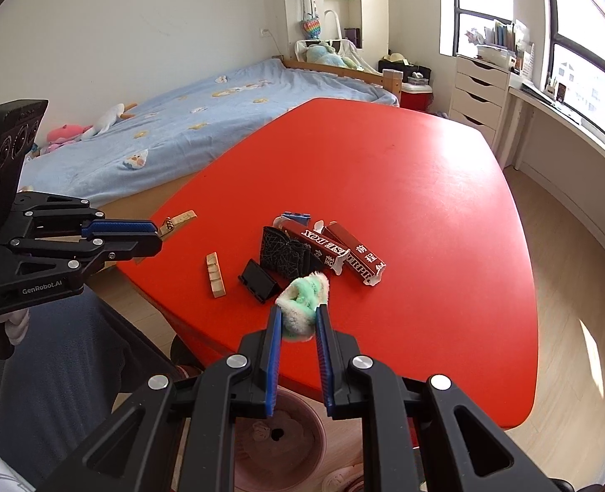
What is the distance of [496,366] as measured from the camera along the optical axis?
163 mm

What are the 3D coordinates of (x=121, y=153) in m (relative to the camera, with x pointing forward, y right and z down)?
(0.723, -0.656, -0.343)

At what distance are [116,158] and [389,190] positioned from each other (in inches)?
34.09

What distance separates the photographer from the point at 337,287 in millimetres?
239

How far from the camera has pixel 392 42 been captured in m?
1.682

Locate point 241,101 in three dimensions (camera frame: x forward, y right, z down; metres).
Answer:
(0.978, -0.263, -0.634)

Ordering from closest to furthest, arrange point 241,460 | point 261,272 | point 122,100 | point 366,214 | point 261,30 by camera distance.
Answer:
point 261,272
point 366,214
point 241,460
point 122,100
point 261,30

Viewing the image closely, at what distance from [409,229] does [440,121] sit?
0.488 meters

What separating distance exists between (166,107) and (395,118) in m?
1.223

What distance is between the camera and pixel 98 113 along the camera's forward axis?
1119mm

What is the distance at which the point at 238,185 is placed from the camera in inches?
14.61

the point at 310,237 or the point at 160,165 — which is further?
the point at 160,165

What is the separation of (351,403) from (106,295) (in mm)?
1117

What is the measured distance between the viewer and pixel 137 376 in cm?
29.9

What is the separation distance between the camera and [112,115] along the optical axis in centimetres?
109.7

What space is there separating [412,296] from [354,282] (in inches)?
2.31

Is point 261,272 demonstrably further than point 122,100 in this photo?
No

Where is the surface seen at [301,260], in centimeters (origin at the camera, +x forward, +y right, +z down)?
(22.7, -0.1, 1.3)

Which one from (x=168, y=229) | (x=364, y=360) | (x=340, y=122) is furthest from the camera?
(x=340, y=122)

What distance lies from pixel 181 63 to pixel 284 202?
1666 millimetres

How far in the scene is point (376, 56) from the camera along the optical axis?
1705mm

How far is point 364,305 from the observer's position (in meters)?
0.223

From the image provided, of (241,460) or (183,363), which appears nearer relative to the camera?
(241,460)
